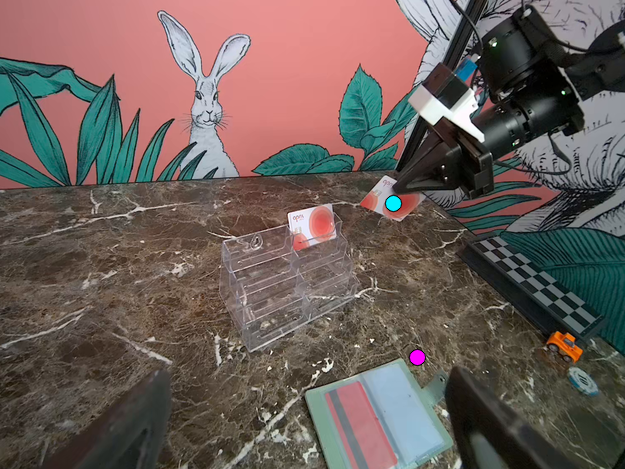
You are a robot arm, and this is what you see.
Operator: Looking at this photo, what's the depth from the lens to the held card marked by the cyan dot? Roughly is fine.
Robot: 400 millimeters.
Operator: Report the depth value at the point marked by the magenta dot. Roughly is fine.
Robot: 435 millimeters.
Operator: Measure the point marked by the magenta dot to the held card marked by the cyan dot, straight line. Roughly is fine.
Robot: 221 millimeters.
